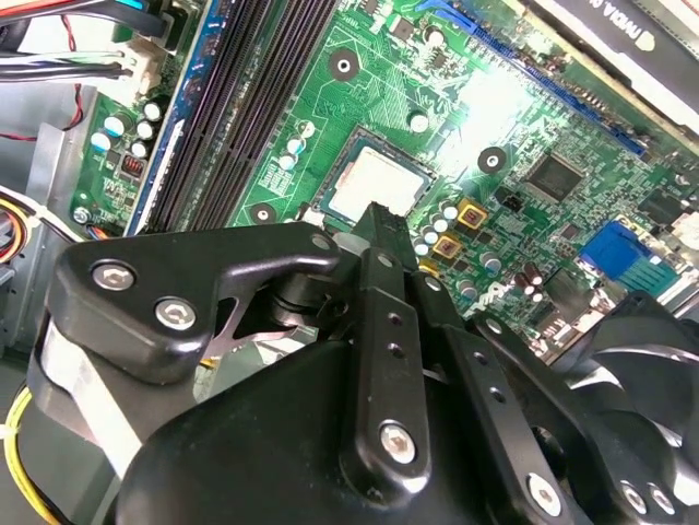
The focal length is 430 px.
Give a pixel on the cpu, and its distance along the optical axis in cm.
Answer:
[378, 181], 19.0 cm

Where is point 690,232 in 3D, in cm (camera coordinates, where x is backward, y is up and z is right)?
(-17.9, 1.2, 14.3)

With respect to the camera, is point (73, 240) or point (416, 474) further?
point (73, 240)

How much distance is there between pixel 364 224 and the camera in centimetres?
15.6

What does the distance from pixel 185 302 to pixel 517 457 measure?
62 mm

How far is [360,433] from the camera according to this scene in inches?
2.45

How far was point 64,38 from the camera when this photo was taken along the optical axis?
0.165m

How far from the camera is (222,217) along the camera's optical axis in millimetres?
199

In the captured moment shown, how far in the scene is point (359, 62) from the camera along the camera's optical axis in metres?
0.170

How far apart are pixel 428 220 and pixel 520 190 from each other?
4.4 centimetres

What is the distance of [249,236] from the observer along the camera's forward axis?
101 mm

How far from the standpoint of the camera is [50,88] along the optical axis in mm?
186

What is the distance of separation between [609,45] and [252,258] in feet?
0.323

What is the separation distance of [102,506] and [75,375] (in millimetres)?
200

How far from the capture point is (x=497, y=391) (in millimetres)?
86

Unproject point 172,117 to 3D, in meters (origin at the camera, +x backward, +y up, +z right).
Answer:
(-0.150, 0.050, -0.062)

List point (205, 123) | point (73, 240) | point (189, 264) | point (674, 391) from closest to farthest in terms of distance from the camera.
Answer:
point (189, 264) < point (674, 391) < point (205, 123) < point (73, 240)

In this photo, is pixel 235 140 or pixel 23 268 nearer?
pixel 235 140
